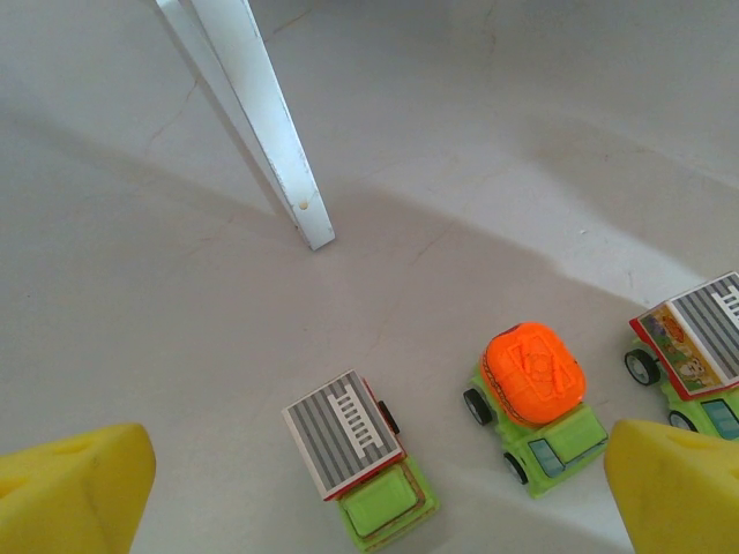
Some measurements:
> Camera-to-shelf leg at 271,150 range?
about 13.7 cm
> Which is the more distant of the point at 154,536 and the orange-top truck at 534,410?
the point at 154,536
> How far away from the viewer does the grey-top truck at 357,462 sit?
about 12.8 cm
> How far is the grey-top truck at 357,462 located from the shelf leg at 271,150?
about 9.5 cm
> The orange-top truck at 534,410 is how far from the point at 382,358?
about 6.3 cm
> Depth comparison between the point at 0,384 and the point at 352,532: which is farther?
the point at 0,384
